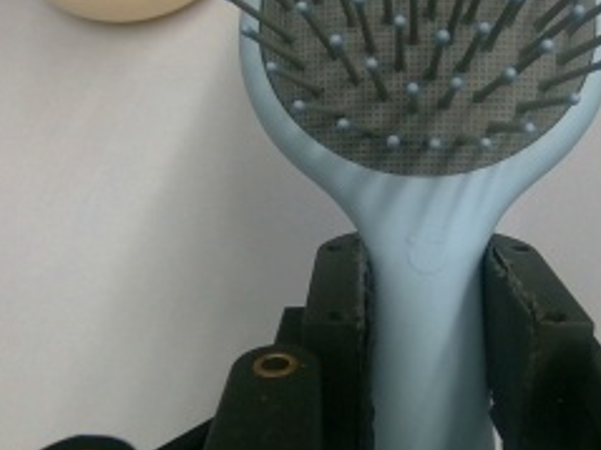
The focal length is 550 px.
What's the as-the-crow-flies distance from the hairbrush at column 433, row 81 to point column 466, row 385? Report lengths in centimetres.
Between the hairbrush at column 433, row 81 and point column 466, row 385, the distance is 5.1 cm.

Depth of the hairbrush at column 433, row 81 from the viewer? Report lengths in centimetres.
The hairbrush at column 433, row 81 appears at a camera distance of 9.1 cm.

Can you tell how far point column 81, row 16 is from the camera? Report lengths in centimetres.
The distance from the camera to point column 81, row 16 is 24.4 cm.

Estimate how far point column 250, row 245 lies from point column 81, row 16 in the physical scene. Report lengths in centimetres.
Measured in 3D, the distance from point column 81, row 16 to point column 250, row 245 is 12.5 cm.

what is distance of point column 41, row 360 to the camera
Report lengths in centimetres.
The photo places point column 41, row 360 at a depth of 21.0 cm.

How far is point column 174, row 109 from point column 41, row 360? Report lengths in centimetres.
The straight-line distance between point column 174, row 109 and point column 41, row 360 is 10.7 cm.

